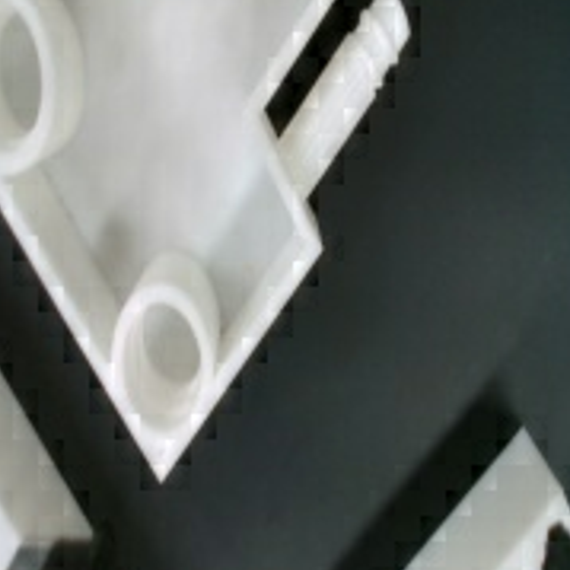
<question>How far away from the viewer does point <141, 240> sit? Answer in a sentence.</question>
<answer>It's about 19 cm away.</answer>
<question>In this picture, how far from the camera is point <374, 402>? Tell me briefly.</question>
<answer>Maybe 20 cm.</answer>
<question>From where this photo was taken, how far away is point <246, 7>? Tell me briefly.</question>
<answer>17 cm.</answer>
